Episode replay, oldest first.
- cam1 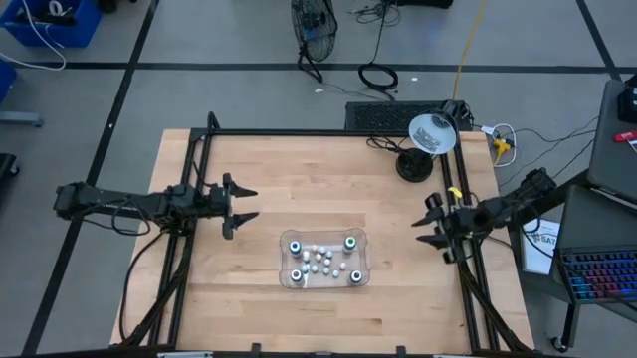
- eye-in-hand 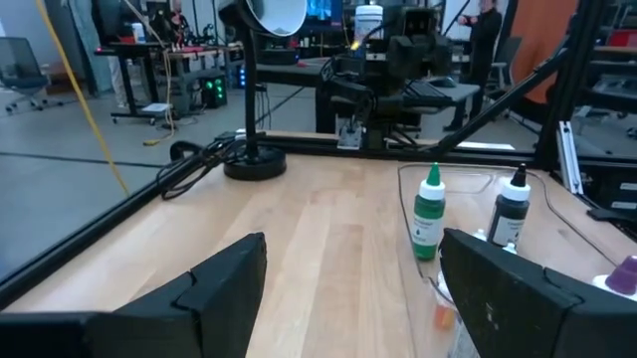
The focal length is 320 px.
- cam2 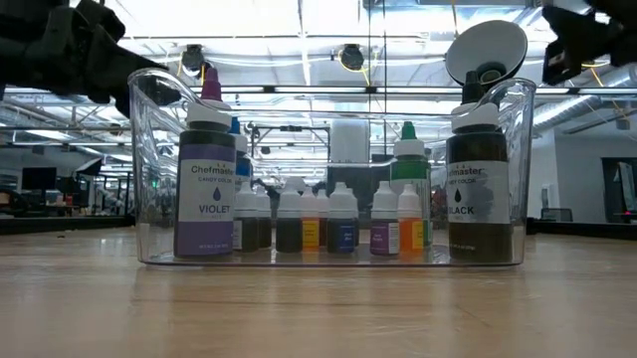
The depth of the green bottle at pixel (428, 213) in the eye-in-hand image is 371 mm.
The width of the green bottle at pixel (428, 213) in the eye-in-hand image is 33 mm.
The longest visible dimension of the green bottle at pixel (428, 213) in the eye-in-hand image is 120 mm.
